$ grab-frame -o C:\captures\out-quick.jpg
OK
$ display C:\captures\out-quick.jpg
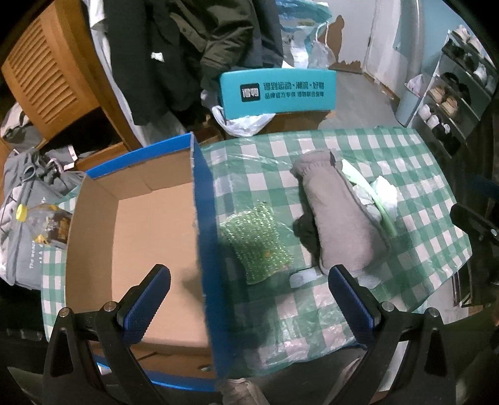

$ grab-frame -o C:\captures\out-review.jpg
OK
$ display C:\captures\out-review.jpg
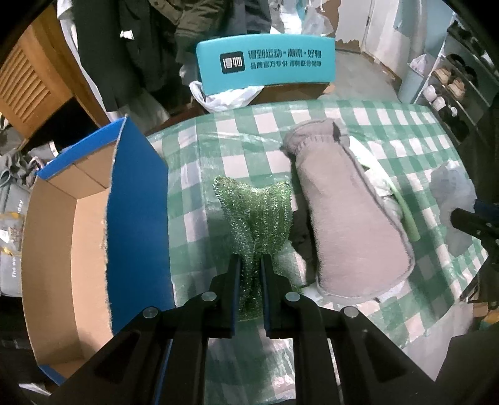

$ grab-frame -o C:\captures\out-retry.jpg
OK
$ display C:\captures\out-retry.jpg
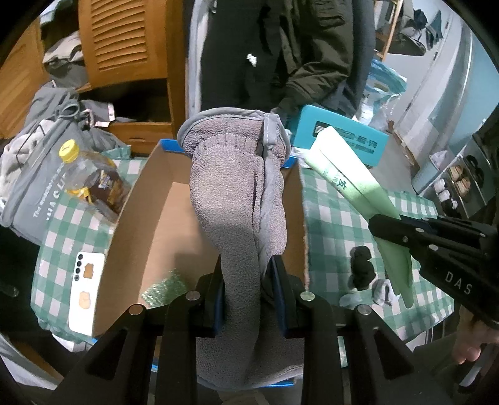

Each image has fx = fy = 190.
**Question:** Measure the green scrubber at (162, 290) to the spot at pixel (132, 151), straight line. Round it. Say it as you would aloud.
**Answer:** seventy-eight centimetres

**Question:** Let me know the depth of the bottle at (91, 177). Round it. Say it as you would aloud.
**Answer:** nineteen centimetres

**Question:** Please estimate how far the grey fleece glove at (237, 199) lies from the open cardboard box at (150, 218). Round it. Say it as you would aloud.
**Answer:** twenty-three centimetres

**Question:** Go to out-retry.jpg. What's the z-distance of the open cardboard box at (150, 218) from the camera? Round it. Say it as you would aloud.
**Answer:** twenty-eight centimetres

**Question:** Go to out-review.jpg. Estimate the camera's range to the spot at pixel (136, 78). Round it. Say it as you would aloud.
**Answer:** thirty-four centimetres

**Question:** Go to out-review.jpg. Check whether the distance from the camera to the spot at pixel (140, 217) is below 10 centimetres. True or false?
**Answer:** false

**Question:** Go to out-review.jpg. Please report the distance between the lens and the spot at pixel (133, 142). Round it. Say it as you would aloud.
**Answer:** sixteen centimetres

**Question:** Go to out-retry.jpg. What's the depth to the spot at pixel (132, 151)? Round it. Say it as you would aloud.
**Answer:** seventy-seven centimetres

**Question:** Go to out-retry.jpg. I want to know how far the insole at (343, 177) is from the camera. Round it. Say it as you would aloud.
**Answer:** fourteen centimetres

